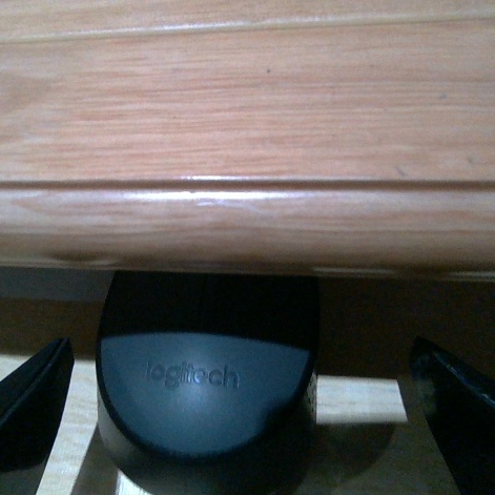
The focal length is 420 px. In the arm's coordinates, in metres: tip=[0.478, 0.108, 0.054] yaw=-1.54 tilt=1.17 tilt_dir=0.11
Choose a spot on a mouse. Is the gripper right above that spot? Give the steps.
Mouse: at (206, 388)
Spot straight below the gripper: (229, 351)
Offset right in the image ≈ -0.005 m
Offset up in the image ≈ -0.009 m
Image right, in the arm's axes = (cos(yaw), sin(yaw)) = (cos(-1.54), sin(-1.54)) = (0.031, -1.000)
Image up, in the arm's axes = (-sin(yaw), cos(yaw)) = (1.000, 0.031)
Move = offset right · image right + offset up · image up = -0.005 · (0.031, -1.000) + (-0.009) · (1.000, 0.031) = (-0.009, 0.005) m
Goal = tip + move = (0.478, 0.108) + (-0.009, 0.005) = (0.469, 0.113) m
Distance to move = √((-0.009)² + 0.005²) = 0.010 m
Lined up (within 0.02 m)? 0.010 < 0.02, so yes
